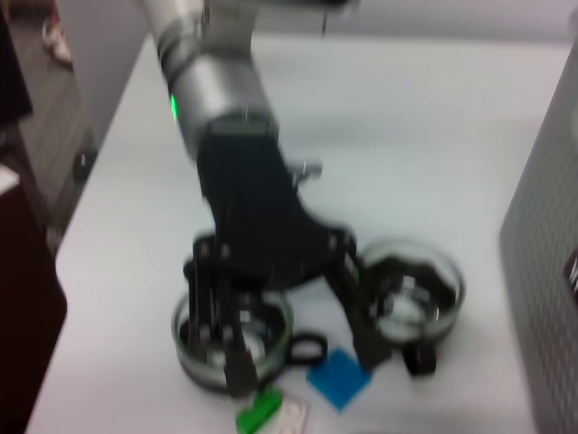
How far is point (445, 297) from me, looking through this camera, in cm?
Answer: ~37.7 centimetres
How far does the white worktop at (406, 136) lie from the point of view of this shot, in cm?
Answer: ~55.3 centimetres
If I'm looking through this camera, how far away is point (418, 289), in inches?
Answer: ~15.4 inches
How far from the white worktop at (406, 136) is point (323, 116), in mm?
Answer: ~89 millimetres
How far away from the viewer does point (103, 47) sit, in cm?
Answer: ~80.9 centimetres
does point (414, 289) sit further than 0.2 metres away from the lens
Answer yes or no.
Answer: Yes
